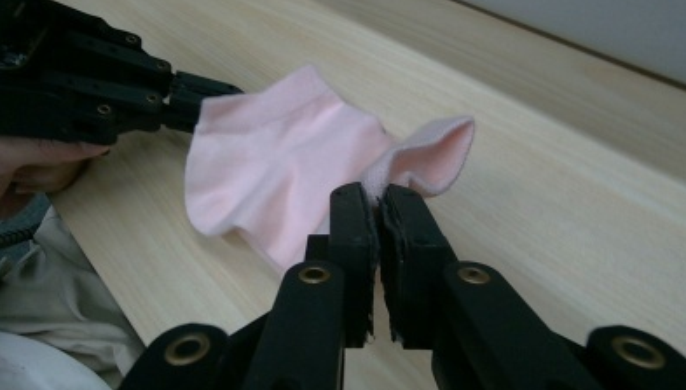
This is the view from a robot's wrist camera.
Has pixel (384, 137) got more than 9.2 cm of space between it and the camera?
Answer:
Yep.
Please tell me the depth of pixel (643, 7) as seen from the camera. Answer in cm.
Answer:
15.4 cm.
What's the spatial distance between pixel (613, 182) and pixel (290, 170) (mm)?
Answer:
143 mm.
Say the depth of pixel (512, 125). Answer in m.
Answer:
0.185 m.
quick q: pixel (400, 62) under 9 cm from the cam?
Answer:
Nope.
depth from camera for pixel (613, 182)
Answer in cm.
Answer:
16.4 cm.
